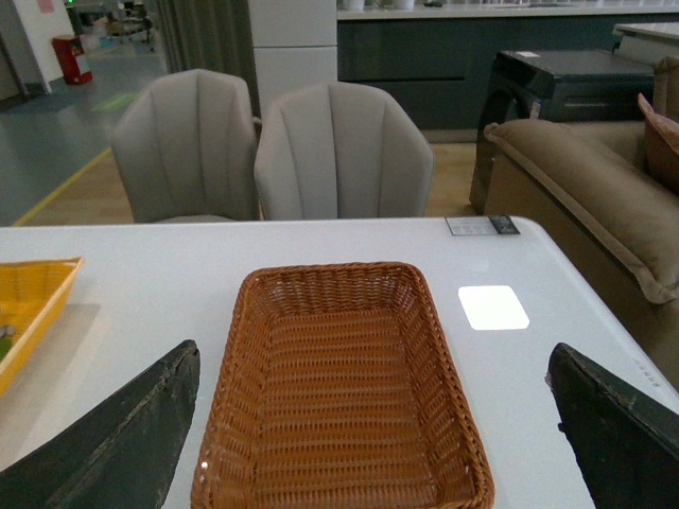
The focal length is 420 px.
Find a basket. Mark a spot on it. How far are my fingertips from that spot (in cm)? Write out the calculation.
Where the fingertips would meet: at (372, 354), depth ≈ 10.0 cm
Basket: at (228, 425), depth ≈ 39.3 cm
Ahead = object depth − fingertip depth = 39.3 − 10.0 = 29.3 cm
Right of the fingertips ≈ -11.1 cm
Down from the fingertips ≈ 13.3 cm
Straight-line distance = √(ahead² + right² + down²) = √(29.3² + (-11.1)² + 13.3²) = 34.0 cm
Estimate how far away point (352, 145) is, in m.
1.138
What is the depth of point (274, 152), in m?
1.043
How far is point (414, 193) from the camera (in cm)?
112.0
